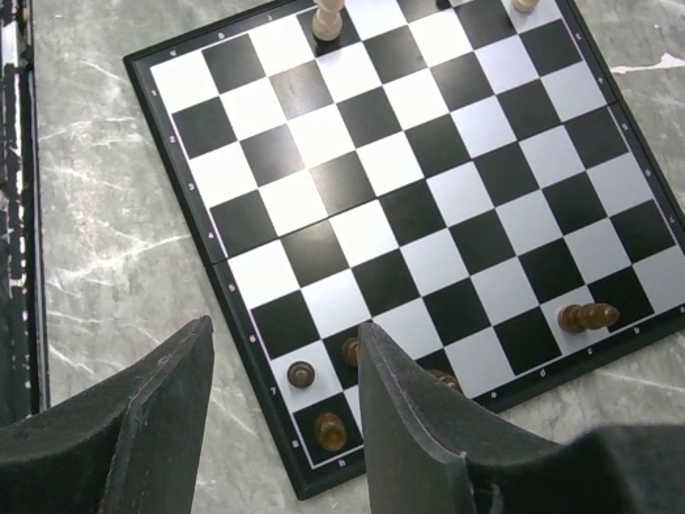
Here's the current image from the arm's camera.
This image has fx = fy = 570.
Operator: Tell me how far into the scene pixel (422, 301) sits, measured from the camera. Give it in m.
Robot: Approximately 0.334 meters.
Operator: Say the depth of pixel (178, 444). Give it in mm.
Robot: Approximately 104 millimeters.
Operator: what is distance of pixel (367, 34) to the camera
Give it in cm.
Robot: Approximately 35.7 centimeters.
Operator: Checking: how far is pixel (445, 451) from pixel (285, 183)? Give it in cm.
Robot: Approximately 28.2 centimeters.
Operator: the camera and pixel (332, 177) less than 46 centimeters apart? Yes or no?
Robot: Yes.
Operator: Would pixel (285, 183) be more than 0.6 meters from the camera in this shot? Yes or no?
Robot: No.
